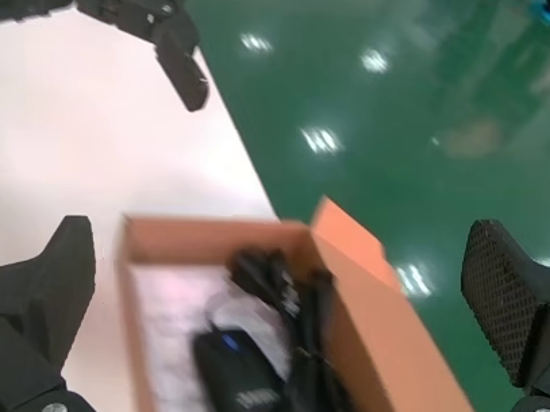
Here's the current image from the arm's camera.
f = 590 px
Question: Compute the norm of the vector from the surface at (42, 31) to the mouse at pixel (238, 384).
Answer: roughly 52.9cm

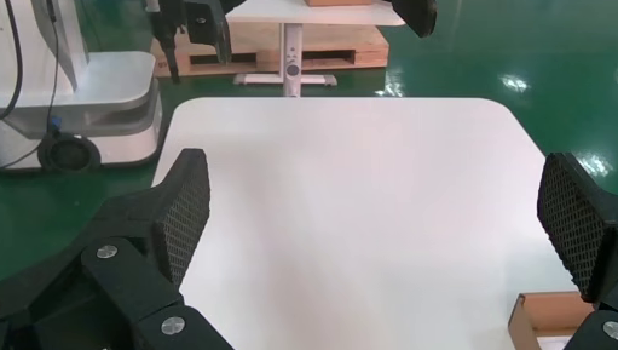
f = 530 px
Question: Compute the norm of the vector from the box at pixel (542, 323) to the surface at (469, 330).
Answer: roughly 7.2cm

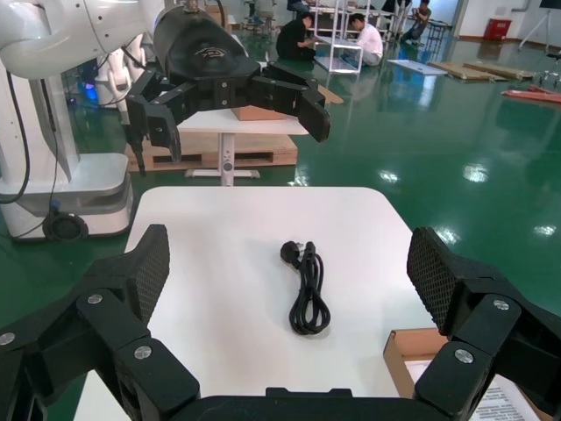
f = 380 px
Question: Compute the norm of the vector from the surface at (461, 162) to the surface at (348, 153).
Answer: roughly 85.8cm

